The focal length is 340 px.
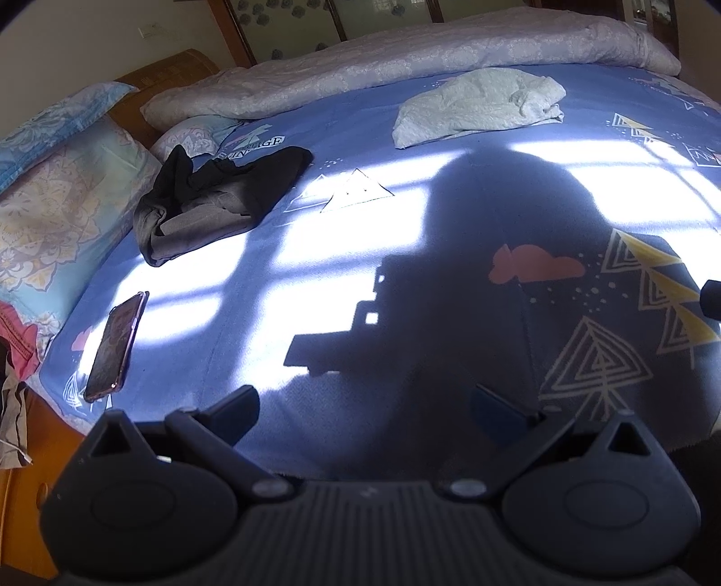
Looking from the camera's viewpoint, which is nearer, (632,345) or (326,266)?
(632,345)

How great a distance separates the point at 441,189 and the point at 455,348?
208 mm

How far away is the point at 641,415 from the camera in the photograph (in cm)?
13.7

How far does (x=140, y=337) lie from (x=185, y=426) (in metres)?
0.335

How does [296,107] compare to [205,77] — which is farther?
[205,77]

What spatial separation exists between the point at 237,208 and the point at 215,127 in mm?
722

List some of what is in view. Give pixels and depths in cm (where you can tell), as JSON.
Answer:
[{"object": "pillows", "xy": [59, 199]}, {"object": "phone", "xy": [115, 347], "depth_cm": 32.5}, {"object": "pale folded cloth", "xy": [478, 106], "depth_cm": 42.1}, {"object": "rolled quilt", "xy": [406, 59], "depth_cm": 72.5}, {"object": "blue patterned bedsheet", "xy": [343, 280], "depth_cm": 28.8}, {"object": "dark pants", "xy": [212, 199], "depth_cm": 42.7}]

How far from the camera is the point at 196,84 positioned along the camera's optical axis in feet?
3.809

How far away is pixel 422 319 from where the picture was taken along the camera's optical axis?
23.5 cm

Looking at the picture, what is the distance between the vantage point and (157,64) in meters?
1.034

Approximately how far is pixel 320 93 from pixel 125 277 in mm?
734

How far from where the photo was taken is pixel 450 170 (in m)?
0.367

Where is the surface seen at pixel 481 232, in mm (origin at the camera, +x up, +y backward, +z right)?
(69, -280, 98)

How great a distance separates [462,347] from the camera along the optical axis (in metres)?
0.209

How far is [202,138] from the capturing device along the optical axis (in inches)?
31.39

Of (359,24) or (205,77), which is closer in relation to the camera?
(205,77)

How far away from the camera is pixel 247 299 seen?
1.023 ft

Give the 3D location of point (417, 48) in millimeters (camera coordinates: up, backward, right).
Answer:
(780, -762, 141)
